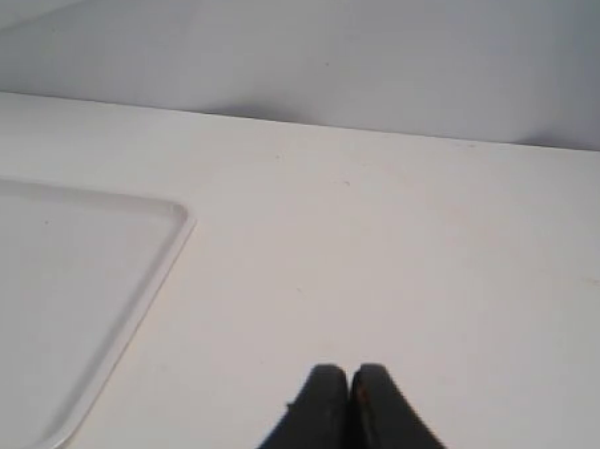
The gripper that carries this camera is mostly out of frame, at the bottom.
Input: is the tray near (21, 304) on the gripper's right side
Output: nope
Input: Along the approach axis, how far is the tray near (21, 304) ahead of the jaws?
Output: 276 mm
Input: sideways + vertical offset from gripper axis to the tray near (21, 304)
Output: 194 mm to the left, then 94 mm down
